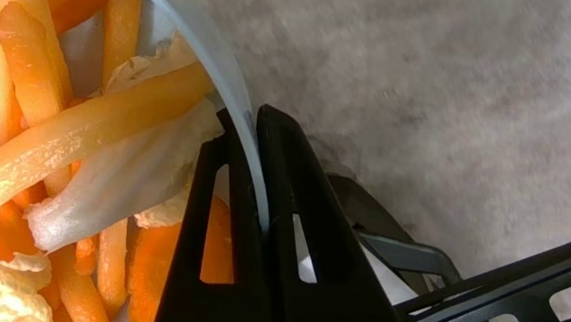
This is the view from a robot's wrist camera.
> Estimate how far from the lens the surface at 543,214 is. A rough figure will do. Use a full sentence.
The distance from the camera to the surface at 543,214 is 83 cm.
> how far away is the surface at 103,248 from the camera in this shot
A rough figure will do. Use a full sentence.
The depth at the surface at 103,248 is 13 cm.
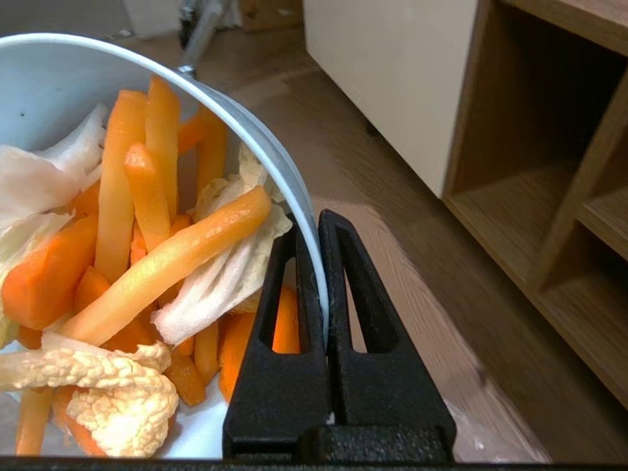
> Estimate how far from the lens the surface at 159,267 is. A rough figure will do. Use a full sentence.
The distance from the camera to the surface at 159,267 is 11 cm.
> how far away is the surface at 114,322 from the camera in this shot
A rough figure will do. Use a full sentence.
The depth at the surface at 114,322 is 11 cm.
